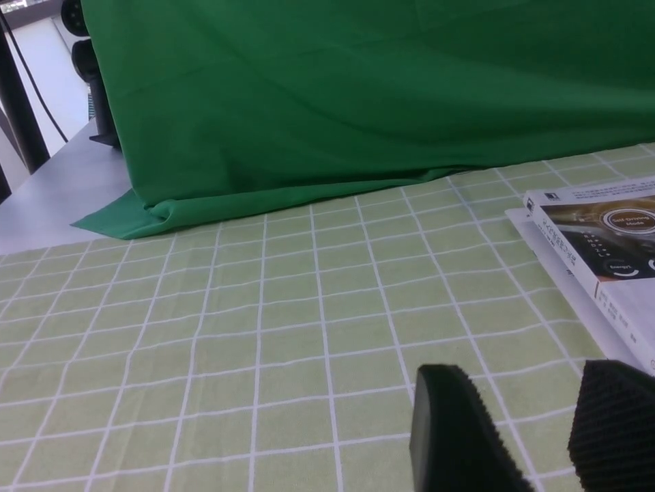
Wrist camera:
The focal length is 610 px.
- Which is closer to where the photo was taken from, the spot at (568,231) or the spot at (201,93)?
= spot at (568,231)
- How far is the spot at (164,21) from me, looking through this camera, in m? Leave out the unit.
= 0.585
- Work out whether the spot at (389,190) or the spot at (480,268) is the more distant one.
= spot at (389,190)
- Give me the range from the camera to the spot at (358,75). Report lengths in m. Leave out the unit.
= 0.606
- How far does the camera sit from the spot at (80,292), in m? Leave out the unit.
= 0.555
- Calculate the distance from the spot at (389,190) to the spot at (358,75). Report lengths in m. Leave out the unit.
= 0.117
